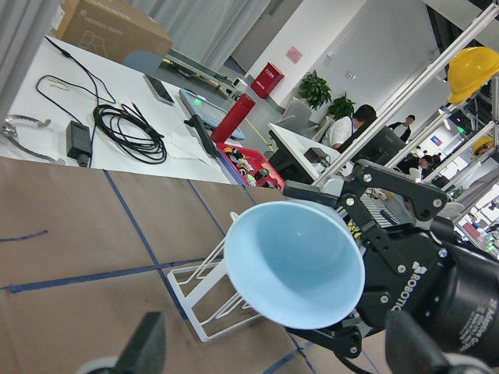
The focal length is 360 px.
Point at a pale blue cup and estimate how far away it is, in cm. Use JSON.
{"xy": [293, 259], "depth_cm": 26.6}
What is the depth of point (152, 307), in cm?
56.6
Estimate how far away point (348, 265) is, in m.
0.234
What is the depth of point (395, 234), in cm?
28.3
